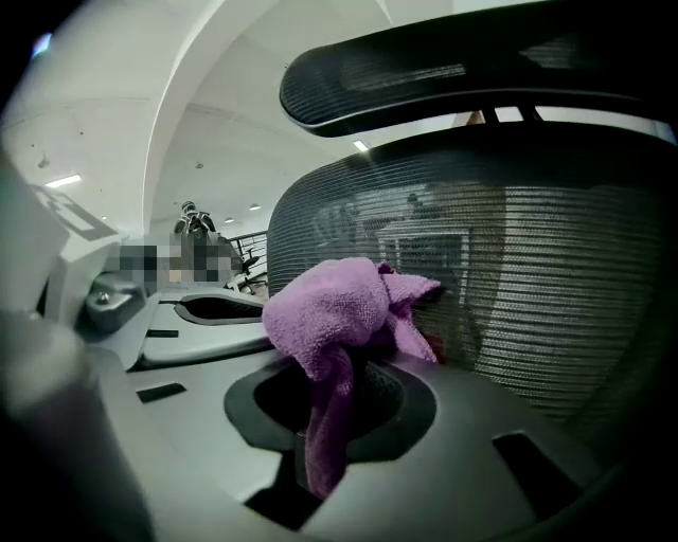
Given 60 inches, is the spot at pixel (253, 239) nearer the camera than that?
no
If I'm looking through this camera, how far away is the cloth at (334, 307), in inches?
3.0
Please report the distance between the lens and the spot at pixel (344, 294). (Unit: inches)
3.2
